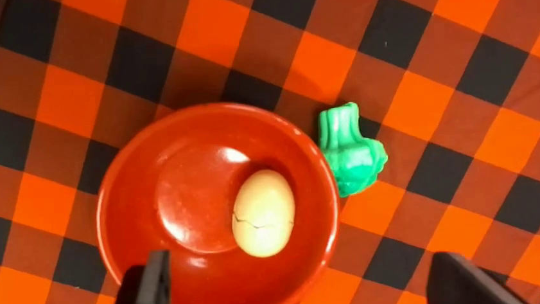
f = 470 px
To get the green toy broccoli at column 349, row 152 sliding away from the egg at column 263, row 214, which side of it do I hit, left or right, camera view? -> left
Cutting away the image from the bottom up, is the egg at column 263, row 214 gone before the green toy broccoli at column 349, row 152? -> yes
If the robot clears objects from left to right in the image, which does it pick first, the egg at column 263, row 214 or the green toy broccoli at column 349, row 152? -> the egg
